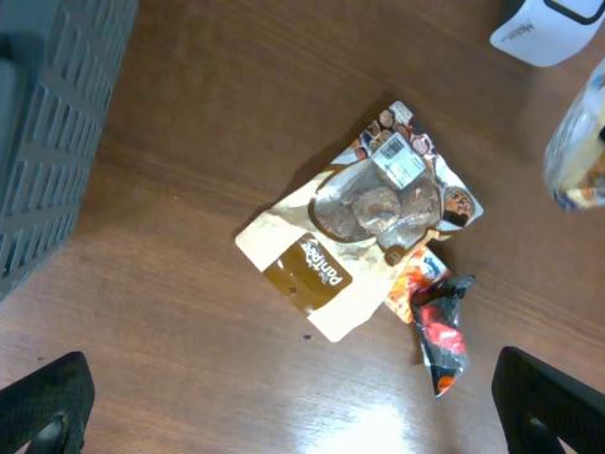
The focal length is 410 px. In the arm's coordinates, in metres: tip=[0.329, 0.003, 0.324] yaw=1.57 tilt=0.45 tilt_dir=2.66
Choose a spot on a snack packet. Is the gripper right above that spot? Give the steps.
Snack packet: at (327, 244)
Spot straight below the gripper: (226, 239)
Error right in the image ≈ 0.100 m
Error up in the image ≈ -0.003 m
Image right, in the arm's axes = (cos(yaw), sin(yaw)) = (cos(1.57), sin(1.57)) = (0.001, 1.000)
Image up, in the arm's axes = (-sin(yaw), cos(yaw)) = (-1.000, 0.001)
Move = error right × image right + error up × image up = 0.100 × (0.001, 1.000) + (-0.003) × (-1.000, 0.001) = (0.003, 0.100) m
New position = tip + move = (0.329, 0.003) + (0.003, 0.100) = (0.332, 0.103) m
Length of the move = √(0.003² + 0.100²) = 0.100 m
Lined up (within 0.02 m)? 0.100 ≥ 0.02, so no
